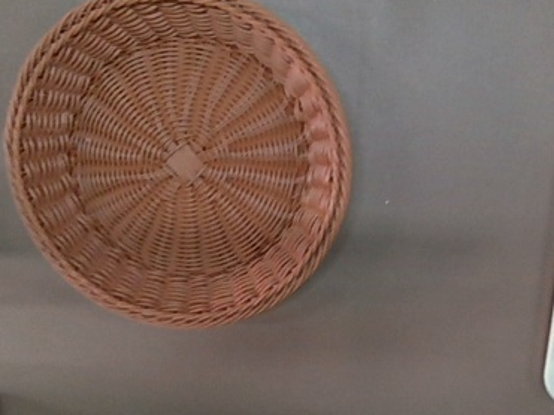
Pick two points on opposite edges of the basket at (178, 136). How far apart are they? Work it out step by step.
Real size ≈ 29.2 cm
Edge pixels: (8, 155), (350, 155)
Size in the image = 350 − 8 = 342 px
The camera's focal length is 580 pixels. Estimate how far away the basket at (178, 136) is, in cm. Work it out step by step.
Distance from the camera = focal length × real size / size in the image = 580 × 29.2 / 342 = 49.5 cm
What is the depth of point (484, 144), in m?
0.546
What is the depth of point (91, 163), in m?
0.539
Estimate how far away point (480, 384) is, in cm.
60.1
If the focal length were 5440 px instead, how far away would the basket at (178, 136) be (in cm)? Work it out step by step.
Distance from the camera = focal length × real size / size in the image = 5440 × 29.2 / 342 = 464.5 cm
